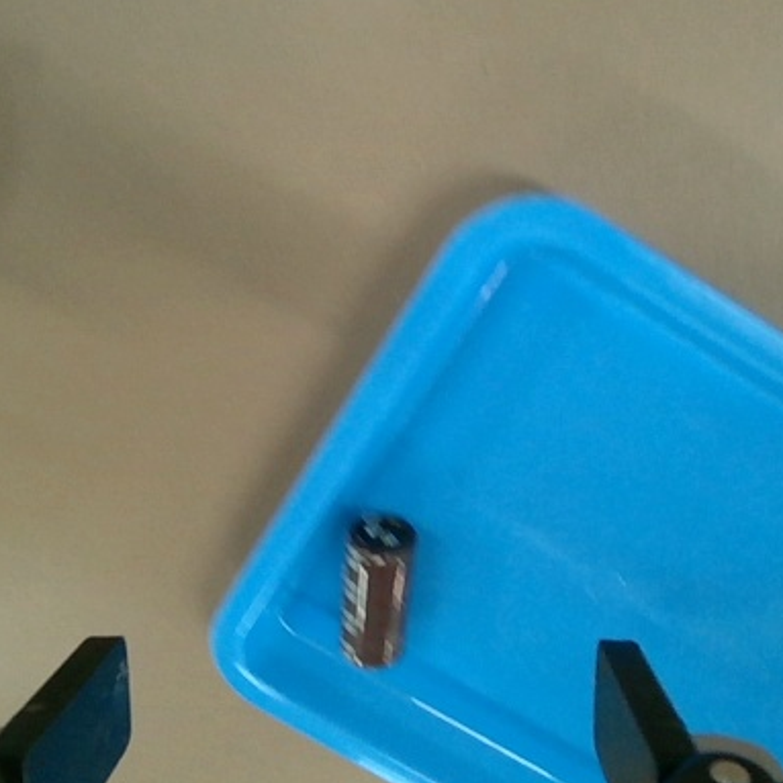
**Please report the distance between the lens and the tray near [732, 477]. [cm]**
~31.5 cm

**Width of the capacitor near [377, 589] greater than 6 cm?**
nope

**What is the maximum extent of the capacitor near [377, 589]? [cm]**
~6.9 cm

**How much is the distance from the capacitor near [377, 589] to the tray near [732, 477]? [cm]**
~15.1 cm

